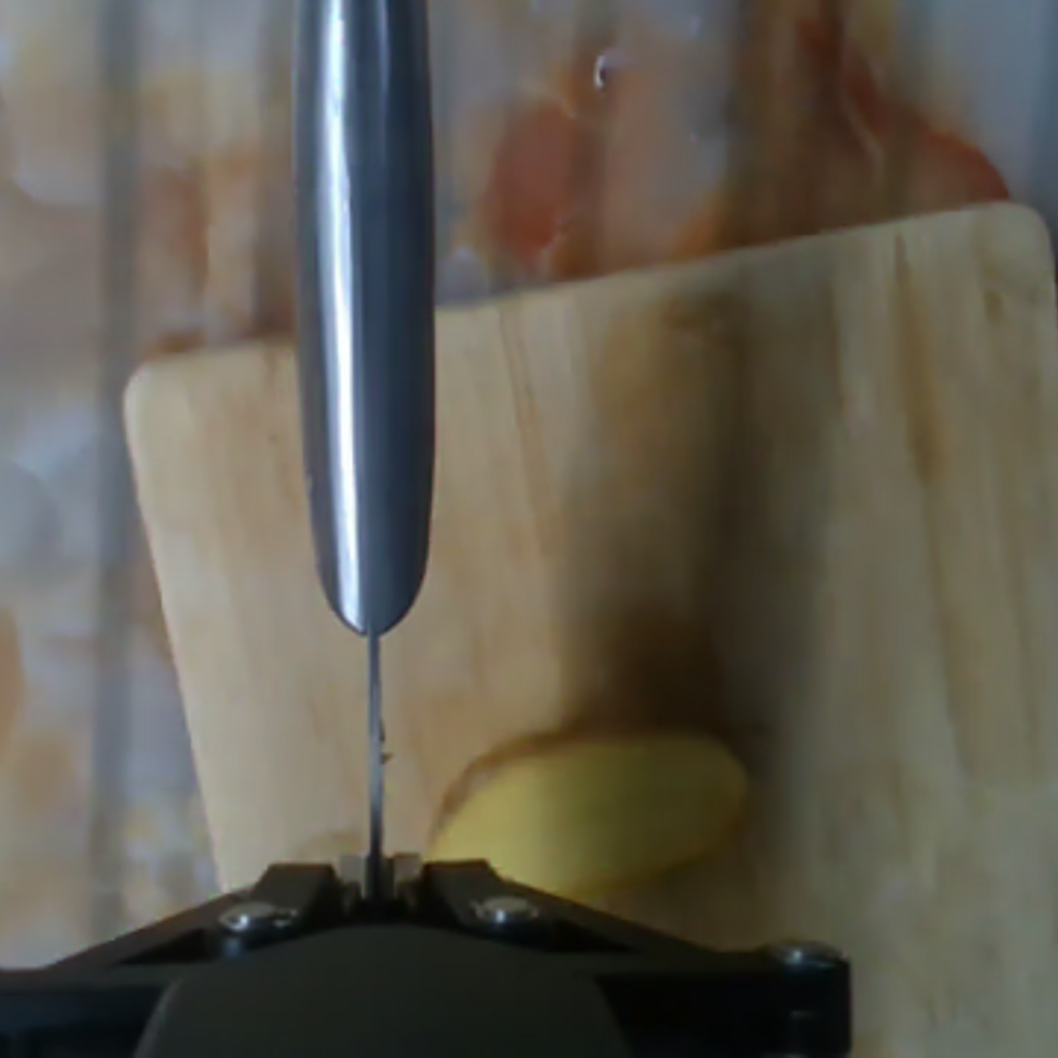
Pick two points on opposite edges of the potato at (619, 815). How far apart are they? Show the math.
Physical size ≈ 7.7 cm
Endpoints: (442, 815), (742, 815)
Size in the image = 742 - 442 = 300 px
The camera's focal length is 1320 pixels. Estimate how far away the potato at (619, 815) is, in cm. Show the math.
Distance = focal length × physical size / size in the image = 1320 × 7.7 / 300 = 33.9 cm
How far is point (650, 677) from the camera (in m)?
0.344
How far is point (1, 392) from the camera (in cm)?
34.9
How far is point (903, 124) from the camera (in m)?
0.347
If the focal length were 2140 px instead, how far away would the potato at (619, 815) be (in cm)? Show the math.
Distance = focal length × physical size / size in the image = 2140 × 7.7 / 300 = 54.9 cm
